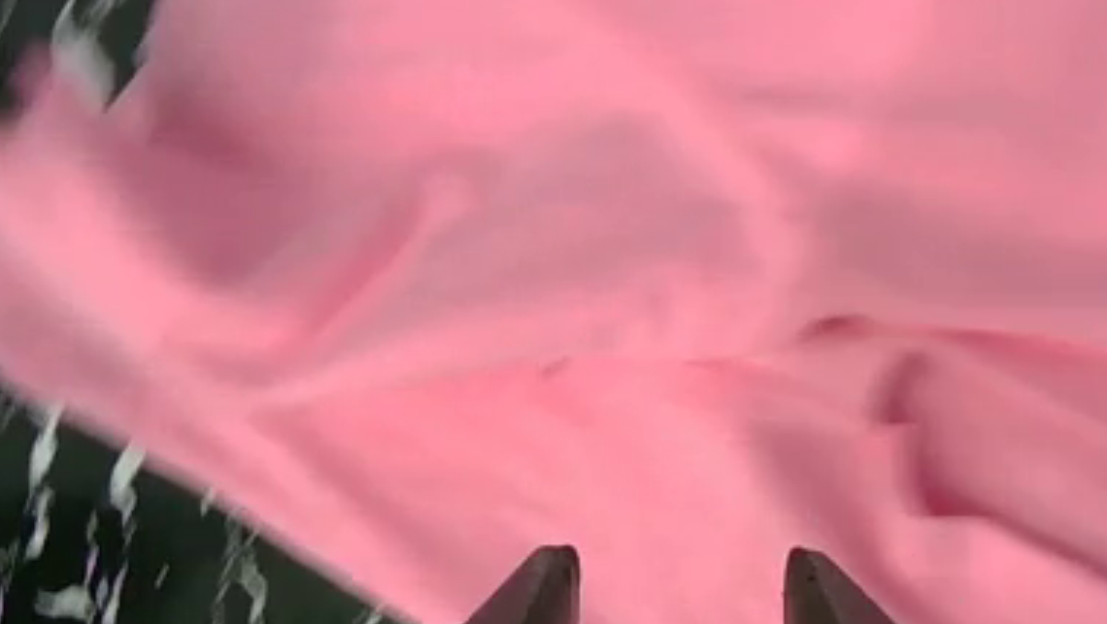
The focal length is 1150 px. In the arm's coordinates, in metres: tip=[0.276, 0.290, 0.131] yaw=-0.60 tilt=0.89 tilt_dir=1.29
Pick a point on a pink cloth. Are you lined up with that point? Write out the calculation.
Pink cloth: pixel (662, 153)
Going straight down, the gripper lands at: (861, 497)
Error right in the picture ≈ -0.045 m
Error up in the picture ≈ 0.078 m
Picture right, in the arm's axes = (cos(yaw), sin(yaw)) = (cos(-0.60), sin(-0.60)) = (0.825, -0.565)
Picture up, in the arm's axes = (-sin(yaw), cos(yaw)) = (0.565, 0.825)
Move = error right × picture right + error up × picture up = -0.045 × (0.825, -0.565) + 0.078 × (0.565, 0.825) = (0.007, 0.090) m
Target = tip + move = (0.276, 0.290) + (0.007, 0.090) = (0.283, 0.380) m
Distance to move = √(0.007² + 0.090²) = 0.090 m
Lined up (within 0.02 m)? 0.090 ≥ 0.02, so no
